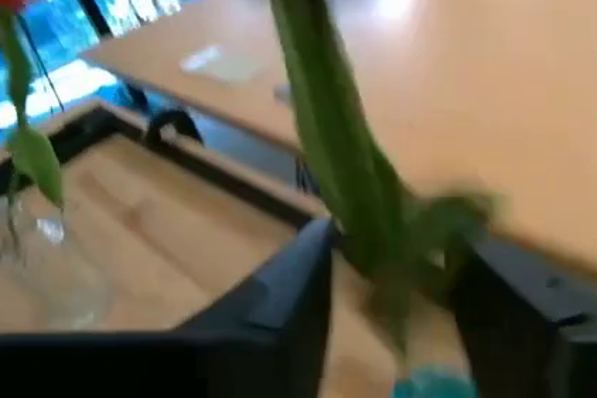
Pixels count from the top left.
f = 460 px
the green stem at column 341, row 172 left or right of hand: left
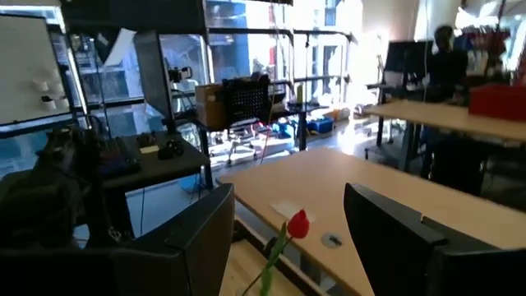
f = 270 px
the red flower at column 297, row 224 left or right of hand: right
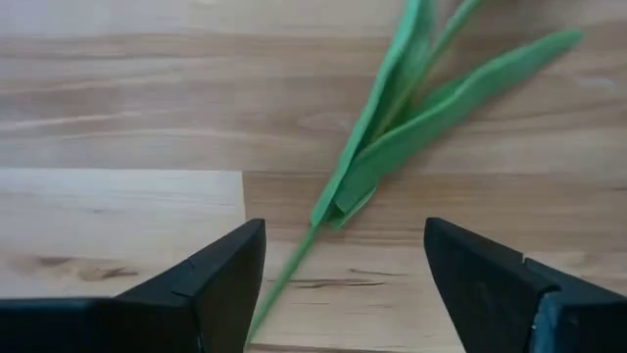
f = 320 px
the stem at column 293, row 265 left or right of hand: left
